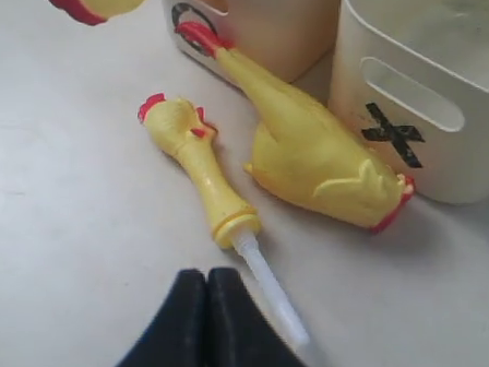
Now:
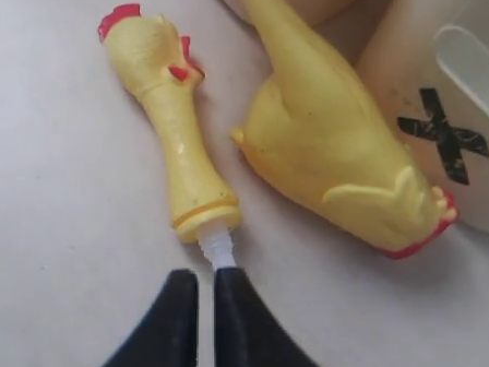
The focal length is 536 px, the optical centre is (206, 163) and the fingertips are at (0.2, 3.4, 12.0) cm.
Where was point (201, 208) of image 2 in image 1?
[229, 218]
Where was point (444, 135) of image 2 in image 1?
[393, 134]
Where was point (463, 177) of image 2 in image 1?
[416, 162]
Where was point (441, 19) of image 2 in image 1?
[359, 54]
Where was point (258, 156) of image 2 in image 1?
[264, 177]
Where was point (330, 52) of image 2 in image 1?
[295, 93]
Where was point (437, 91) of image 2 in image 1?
[375, 103]
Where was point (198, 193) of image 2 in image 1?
[225, 208]
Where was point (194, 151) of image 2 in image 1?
[218, 182]
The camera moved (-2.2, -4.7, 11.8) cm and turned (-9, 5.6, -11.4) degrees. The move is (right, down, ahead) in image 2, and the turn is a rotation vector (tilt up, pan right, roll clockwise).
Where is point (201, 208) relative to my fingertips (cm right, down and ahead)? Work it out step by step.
In image 1: (229, 218)
Lens distortion: small
With the camera's turn undone = (229, 218) rotated by (9, -5.6, 11.4) degrees = (174, 132)
Shift in y = 132 − 208 = -76 px
Pixels from centre = 132 − 163 = -31 px
Depth = (focal length × move down − pixels from centre × move ahead) / shift = (536 × (-4.7) − (-31) × 11.8) / (-76) = (-2519.2 − (-365.8)) / (-76) = -2153.4 / (-76) = 28.3 cm
Right of the camera = (x − centre x) × depth / focal length = (201 − 206) × 28.3 / 536 = -0.3 cm
Down from the camera = (y − centre y) × depth / focal length = (208 − 163) × 28.3 / 536 = 2.4 cm
From the fingertips = (right, down, depth) − fingertips = (-0.3, 2.4, 28.3) − (0.2, 3.4, 12.0) = (-0.5, -1.0, 16.3) cm
Between the fingers? no
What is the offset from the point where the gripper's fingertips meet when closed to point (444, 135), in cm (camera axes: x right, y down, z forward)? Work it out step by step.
In image 1: (393, 134)
Lens distortion: small
With the camera's turn undone = (393, 134) rotated by (9, -5.6, 11.4) degrees = (349, 83)
Shift in x = 349 − 444 = -95 px
Pixels from centre = 349 − 206 = 143 px
Depth = (focal length × move right − pixels from centre × move ahead) / shift = (536 × (-2.2) − 143 × 11.8) / (-95) = (-1179.2 − 1687.4) / (-95) = -2866.6 / (-95) = 30.2 cm
Right of the camera = (x − centre x) × depth / focal length = (444 − 206) × 30.2 / 536 = 13.4 cm
Down from the camera = (y − centre y) × depth / focal length = (135 − 163) × 30.2 / 536 = -1.6 cm
From the fingertips = (right, down, depth) − fingertips = (13.4, -1.6, 30.2) − (0.2, 3.4, 12.0) = (13.2, -5.0, 18.2) cm
Between the fingers? no
